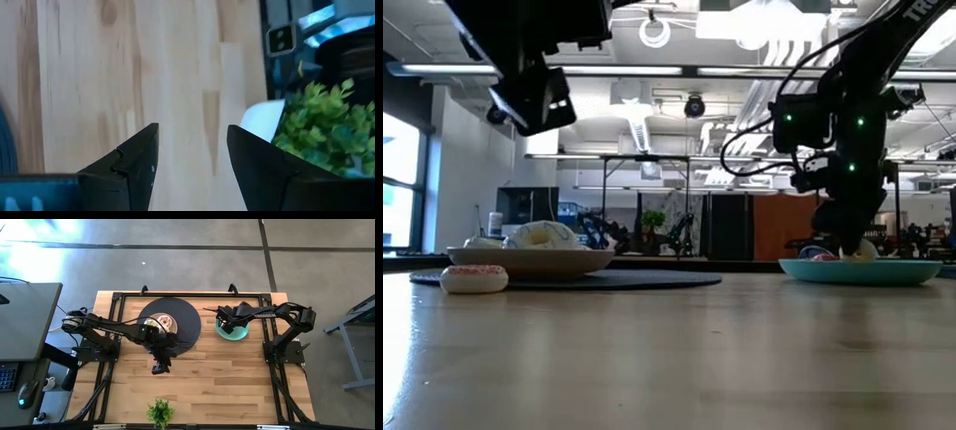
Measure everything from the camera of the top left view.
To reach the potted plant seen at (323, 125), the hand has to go right.
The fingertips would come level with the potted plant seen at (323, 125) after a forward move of 0.09 meters.
